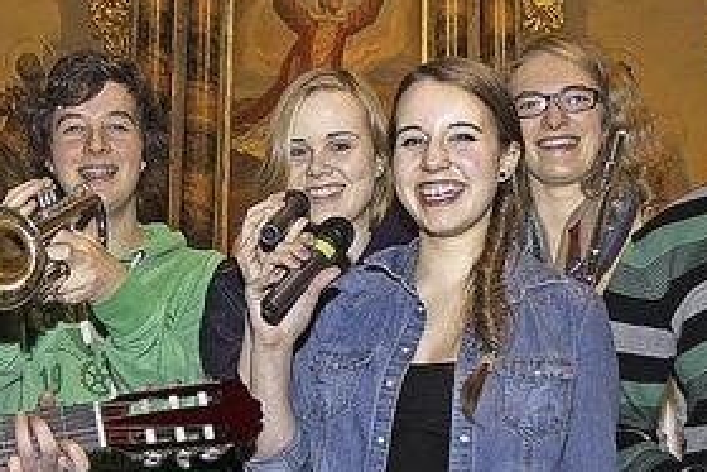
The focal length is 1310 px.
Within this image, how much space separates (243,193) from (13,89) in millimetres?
1812

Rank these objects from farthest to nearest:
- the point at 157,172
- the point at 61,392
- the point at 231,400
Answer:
1. the point at 157,172
2. the point at 61,392
3. the point at 231,400

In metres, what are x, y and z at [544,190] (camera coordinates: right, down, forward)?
(0.52, -0.12, 3.72)

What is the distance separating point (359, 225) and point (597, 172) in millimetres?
878

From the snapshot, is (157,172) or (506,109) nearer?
(506,109)

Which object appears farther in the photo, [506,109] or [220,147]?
[220,147]

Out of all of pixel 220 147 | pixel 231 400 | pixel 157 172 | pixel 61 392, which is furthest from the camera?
pixel 220 147

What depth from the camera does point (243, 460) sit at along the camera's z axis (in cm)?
260

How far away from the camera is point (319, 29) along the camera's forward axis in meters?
10.1

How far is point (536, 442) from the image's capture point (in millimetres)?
2369

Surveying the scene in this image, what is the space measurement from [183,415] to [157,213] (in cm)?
685

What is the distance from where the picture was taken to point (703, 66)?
10.3m

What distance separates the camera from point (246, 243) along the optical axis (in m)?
2.39

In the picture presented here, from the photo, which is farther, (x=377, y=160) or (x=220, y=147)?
(x=220, y=147)

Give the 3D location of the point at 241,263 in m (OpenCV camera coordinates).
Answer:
(-0.21, 0.05, 2.43)

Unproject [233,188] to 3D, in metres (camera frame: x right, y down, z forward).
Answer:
(-0.88, -0.35, 9.56)

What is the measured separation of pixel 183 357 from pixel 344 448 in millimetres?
591

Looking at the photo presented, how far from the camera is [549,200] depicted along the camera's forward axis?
372cm

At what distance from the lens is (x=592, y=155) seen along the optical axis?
3.69 m

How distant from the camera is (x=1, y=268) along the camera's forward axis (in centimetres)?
256

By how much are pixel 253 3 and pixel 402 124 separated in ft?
25.0

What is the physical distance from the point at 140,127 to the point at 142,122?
0.04m

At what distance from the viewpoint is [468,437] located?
2.35 meters
